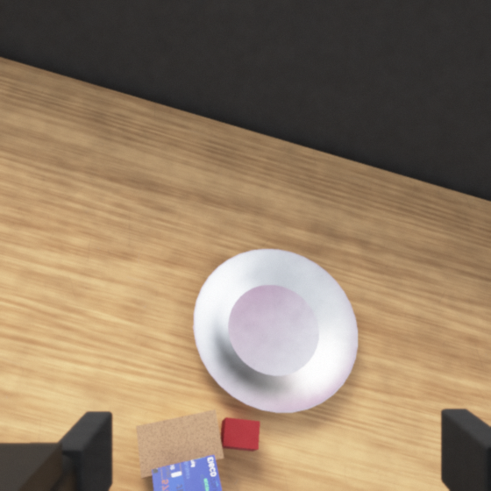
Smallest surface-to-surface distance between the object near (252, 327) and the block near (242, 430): 1.4 cm
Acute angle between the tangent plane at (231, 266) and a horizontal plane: 27 degrees
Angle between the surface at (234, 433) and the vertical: 90 degrees
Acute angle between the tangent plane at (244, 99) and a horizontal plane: 90 degrees
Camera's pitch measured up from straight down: 31 degrees
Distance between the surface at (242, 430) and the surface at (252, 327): 13.7 cm
